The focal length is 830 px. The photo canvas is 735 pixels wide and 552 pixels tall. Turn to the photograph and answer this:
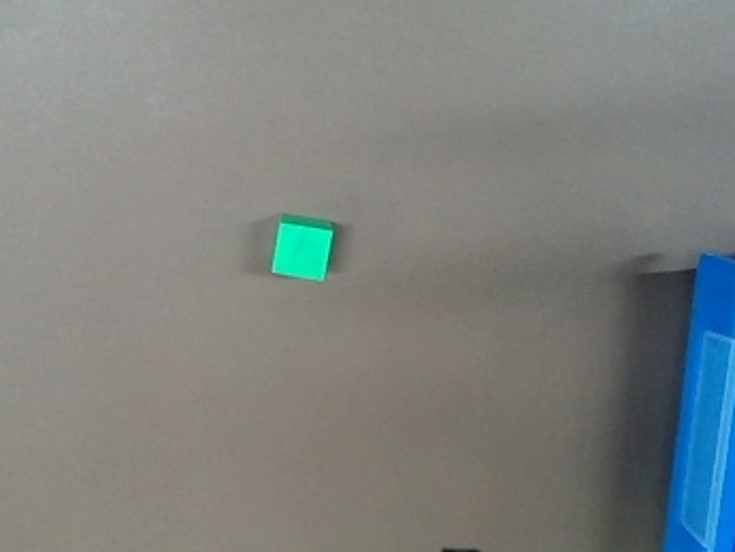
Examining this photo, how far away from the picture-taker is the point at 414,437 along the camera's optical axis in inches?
24.65

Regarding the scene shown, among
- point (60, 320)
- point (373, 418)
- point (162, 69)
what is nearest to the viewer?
point (162, 69)

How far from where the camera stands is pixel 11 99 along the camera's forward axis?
53.6 centimetres

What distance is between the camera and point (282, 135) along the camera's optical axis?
1.844 feet

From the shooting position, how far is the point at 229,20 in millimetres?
540

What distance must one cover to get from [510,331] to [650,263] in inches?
4.20

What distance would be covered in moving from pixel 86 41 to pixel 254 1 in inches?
4.54

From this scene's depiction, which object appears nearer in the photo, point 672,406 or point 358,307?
point 358,307

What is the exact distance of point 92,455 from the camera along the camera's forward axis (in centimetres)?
60.5

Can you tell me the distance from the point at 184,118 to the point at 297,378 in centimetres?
20.3

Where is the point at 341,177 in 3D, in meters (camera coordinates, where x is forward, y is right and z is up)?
(0.573, -0.019, 0.067)

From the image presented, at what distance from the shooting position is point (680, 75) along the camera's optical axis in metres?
0.579

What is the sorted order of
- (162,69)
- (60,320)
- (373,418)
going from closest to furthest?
(162,69) < (60,320) < (373,418)

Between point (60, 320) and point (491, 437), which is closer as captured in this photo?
point (60, 320)

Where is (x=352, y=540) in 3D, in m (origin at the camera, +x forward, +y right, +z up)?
(0.643, -0.013, -0.205)

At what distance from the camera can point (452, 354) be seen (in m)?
0.613

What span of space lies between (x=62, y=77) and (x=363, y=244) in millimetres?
235

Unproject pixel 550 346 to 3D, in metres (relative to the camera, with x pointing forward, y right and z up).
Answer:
(0.618, 0.129, -0.051)

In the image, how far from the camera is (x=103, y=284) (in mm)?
574

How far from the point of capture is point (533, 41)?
564mm

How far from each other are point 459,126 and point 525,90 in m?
0.049

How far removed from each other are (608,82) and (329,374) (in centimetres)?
27.5

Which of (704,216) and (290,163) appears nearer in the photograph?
(290,163)
